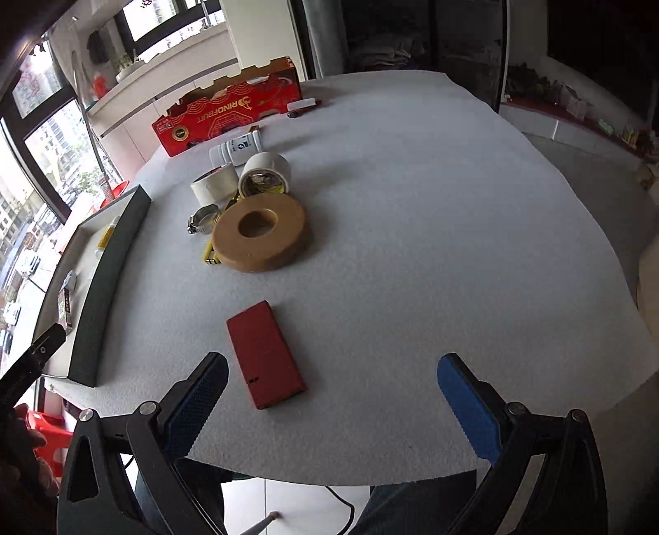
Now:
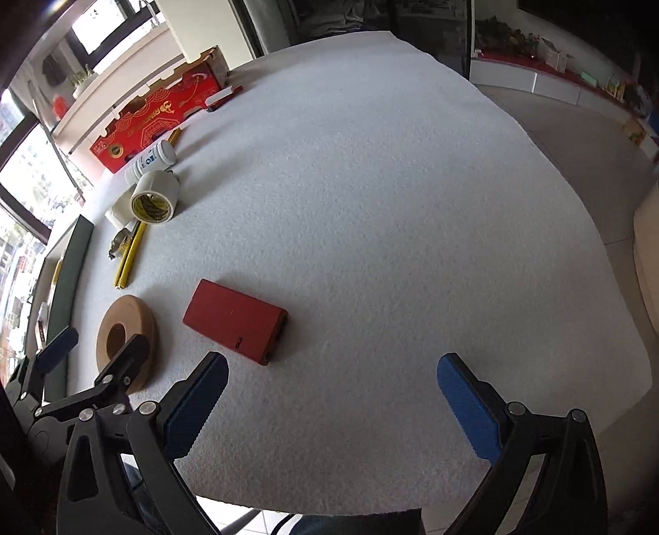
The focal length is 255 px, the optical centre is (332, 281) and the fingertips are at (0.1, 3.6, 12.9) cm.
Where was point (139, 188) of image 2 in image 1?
[257, 164]
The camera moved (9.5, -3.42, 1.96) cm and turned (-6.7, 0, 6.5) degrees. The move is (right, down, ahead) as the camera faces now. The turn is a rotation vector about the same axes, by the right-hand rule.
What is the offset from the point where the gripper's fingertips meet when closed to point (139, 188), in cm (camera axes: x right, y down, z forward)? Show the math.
In image 1: (257, 164)
Lens distortion: too large to triangulate
Depth: about 16.9 cm
Right of the camera: about -17.5 cm
Down from the camera: about -8.4 cm
From the fingertips = (right, down, depth) - fingertips = (-17.5, -8.4, 16.9) - (0.1, 3.6, 12.9) = (-17.6, -12.0, 4.0) cm
Between the fingers? no
